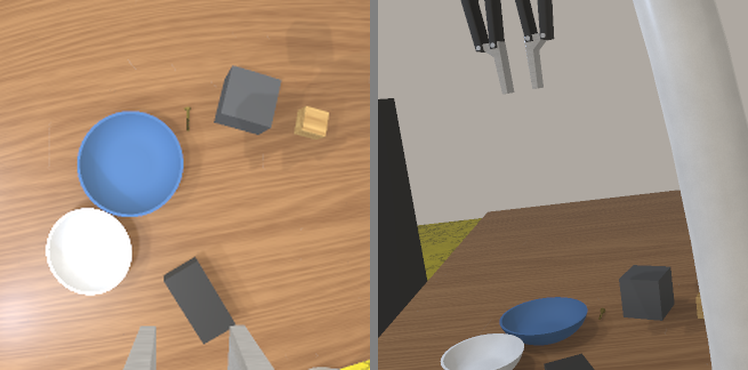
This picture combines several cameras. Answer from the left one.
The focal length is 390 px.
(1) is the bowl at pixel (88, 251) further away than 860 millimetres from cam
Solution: No
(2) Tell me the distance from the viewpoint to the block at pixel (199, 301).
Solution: 403 millimetres
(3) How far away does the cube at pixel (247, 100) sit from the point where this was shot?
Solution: 386 millimetres
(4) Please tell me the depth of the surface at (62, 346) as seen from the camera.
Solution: 420 millimetres
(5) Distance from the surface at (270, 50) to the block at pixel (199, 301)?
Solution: 298 millimetres
